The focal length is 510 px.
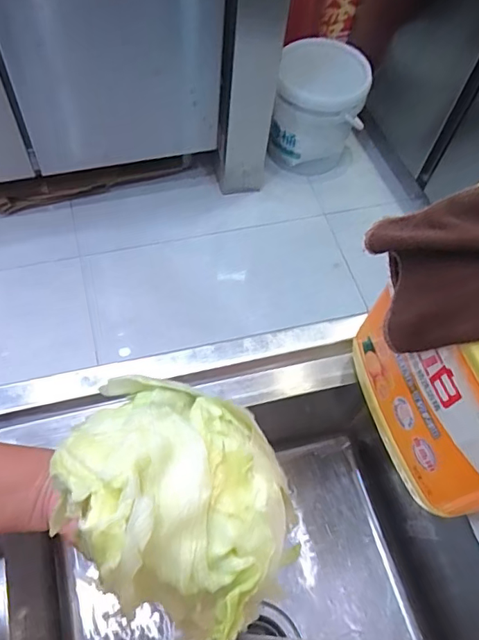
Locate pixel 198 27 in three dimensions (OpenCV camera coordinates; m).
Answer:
(-0.099, -0.691, 1.247)

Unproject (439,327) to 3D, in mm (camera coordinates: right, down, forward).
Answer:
(135, 6, 353)

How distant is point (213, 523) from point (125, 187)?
1530mm

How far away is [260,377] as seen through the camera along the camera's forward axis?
0.525 meters

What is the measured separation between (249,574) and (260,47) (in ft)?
4.333

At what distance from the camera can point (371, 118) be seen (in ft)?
5.993

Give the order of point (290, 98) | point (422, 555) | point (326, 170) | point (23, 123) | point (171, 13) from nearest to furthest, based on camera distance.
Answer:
point (422, 555), point (171, 13), point (23, 123), point (290, 98), point (326, 170)

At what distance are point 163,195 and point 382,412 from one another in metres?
1.348

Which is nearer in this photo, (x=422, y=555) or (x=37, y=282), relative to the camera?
(x=422, y=555)

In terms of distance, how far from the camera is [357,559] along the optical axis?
632 millimetres

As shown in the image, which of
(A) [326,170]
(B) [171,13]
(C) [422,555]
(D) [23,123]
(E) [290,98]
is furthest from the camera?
(A) [326,170]

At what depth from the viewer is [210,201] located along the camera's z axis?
1.672 metres

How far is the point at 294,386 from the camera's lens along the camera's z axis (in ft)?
1.719

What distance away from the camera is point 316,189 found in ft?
5.679

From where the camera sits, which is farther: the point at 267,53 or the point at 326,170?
the point at 326,170

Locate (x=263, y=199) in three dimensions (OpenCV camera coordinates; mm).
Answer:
(74, -385, 1673)

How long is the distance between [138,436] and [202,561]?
2.67 inches

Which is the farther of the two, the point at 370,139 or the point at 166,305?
the point at 370,139

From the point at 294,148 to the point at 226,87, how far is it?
0.386 m

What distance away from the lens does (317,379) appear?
0.527 m

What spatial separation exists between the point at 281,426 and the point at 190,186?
120.4cm

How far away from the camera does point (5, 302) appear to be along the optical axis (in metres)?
1.429

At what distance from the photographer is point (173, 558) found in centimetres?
23.6
